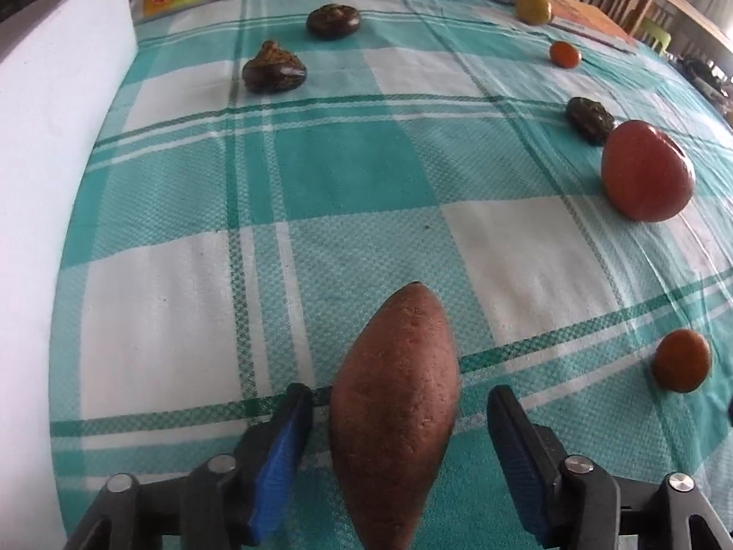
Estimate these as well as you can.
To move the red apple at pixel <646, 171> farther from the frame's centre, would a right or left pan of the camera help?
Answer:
left
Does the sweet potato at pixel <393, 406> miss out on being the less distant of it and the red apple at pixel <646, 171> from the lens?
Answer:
no
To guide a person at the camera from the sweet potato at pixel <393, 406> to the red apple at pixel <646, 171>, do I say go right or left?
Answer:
right
